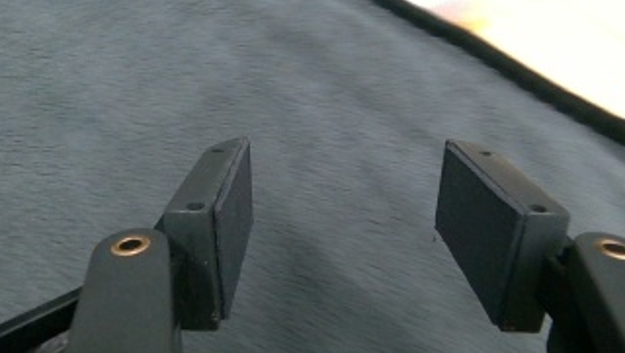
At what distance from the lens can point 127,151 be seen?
0.154 m

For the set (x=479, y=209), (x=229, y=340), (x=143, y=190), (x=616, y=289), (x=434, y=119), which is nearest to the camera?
(x=616, y=289)

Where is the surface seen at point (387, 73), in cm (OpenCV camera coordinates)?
(3.4, -4.7, 19.1)

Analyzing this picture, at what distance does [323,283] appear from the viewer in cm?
13.7

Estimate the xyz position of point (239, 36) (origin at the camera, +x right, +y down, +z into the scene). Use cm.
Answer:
(-3.3, -6.4, 19.0)

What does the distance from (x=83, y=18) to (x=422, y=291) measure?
0.178 meters

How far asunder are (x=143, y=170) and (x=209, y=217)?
0.287ft

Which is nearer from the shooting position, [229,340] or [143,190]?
[229,340]

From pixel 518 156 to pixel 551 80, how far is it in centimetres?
5.8

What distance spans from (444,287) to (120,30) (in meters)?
0.167

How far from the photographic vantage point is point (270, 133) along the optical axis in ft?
0.546

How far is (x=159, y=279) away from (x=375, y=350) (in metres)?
0.086

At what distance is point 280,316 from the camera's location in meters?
0.130

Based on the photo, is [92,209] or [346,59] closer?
[92,209]

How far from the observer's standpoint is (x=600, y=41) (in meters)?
0.231

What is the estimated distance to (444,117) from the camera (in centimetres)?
18.2

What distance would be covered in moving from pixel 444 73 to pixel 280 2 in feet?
0.284

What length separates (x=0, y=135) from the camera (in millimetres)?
149

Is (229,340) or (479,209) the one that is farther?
(229,340)

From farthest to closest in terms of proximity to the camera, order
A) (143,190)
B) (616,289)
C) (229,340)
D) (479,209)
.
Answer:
(143,190) > (229,340) > (479,209) > (616,289)

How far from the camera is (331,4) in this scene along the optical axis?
0.209 m

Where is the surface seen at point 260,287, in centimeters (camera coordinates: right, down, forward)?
(-1.6, 3.5, 13.3)

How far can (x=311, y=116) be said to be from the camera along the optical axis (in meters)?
0.174
